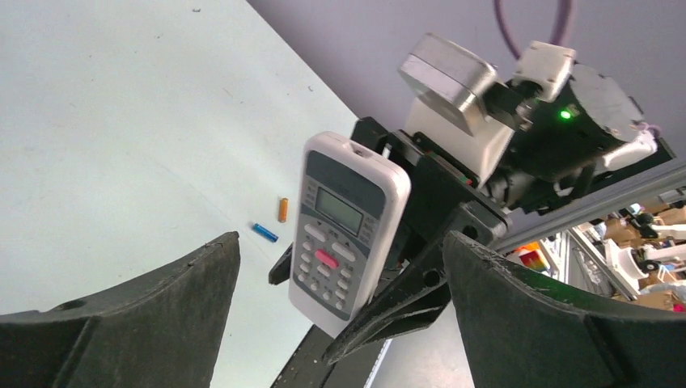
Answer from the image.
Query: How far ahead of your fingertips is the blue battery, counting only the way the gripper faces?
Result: 23.2cm.
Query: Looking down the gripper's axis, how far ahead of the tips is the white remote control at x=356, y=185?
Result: 1.5cm.
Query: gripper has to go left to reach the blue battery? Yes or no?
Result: Yes.
